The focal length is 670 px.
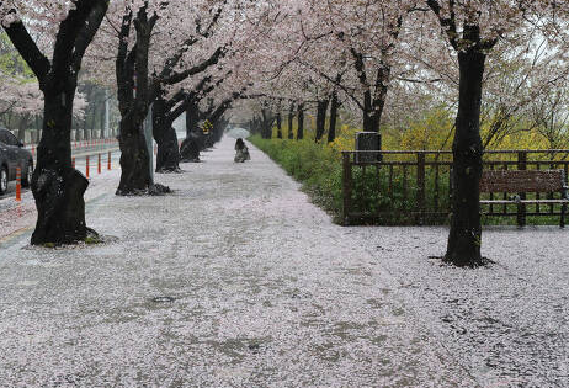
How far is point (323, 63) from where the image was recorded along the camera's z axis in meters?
22.2

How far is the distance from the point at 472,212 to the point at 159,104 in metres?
18.2

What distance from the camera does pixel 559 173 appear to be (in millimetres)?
12142

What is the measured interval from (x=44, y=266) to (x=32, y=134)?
6670cm

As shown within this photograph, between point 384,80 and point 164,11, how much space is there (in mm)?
6586

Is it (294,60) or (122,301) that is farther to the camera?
(294,60)

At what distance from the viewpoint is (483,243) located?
415 inches

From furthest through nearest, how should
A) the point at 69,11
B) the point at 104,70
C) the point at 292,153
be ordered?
the point at 104,70 > the point at 292,153 > the point at 69,11

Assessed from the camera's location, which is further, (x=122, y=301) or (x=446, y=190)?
(x=446, y=190)

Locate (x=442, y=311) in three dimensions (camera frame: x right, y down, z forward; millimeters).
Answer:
(1518, 1122, 6467)

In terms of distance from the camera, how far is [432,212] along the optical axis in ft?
41.1

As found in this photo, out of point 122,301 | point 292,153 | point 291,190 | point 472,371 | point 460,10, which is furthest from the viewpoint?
point 292,153

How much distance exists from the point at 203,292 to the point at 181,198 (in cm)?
1041

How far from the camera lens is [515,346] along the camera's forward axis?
5.36 m

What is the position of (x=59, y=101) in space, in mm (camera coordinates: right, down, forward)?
(-3491, -1434, 10289)

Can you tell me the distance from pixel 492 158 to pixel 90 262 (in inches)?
516

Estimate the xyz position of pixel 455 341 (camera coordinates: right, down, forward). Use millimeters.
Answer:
(1385, 1200, 5482)

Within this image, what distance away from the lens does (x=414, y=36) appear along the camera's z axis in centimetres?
1747

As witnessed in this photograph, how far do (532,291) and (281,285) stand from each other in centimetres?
273

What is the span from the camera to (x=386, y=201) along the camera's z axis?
12493 mm

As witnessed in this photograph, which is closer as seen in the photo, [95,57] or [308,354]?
[308,354]

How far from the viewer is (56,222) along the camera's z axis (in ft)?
33.1

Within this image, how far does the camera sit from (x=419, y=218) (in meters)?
12.6
